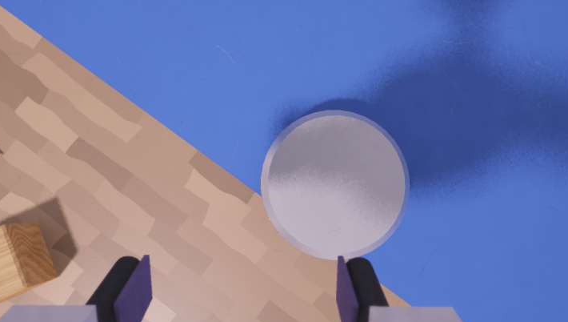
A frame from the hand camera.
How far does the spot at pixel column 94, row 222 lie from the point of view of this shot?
About 10.6 in.
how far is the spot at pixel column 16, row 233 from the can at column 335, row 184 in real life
About 7.1 in.
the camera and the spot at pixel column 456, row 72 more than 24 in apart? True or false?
False.
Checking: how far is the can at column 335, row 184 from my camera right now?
About 9.6 in.
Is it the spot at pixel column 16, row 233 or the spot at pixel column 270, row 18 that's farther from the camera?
The spot at pixel column 270, row 18.
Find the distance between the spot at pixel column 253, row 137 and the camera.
About 11.0 in.
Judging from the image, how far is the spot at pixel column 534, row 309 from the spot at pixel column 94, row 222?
About 11.0 in.
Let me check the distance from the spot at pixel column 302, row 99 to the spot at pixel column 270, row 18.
About 2.3 in.
